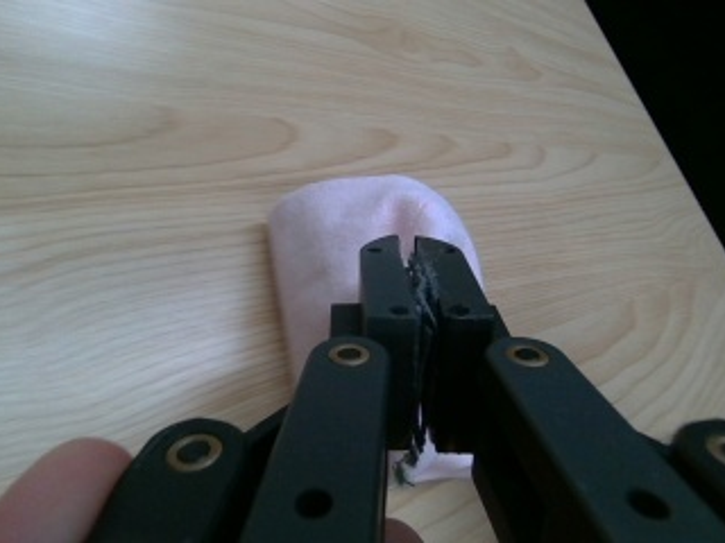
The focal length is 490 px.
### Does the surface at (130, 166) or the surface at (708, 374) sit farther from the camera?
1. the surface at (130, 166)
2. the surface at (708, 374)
2.

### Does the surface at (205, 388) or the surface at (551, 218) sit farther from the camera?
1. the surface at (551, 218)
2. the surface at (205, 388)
1.

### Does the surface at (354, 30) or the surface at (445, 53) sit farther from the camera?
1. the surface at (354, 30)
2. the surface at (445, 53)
2.

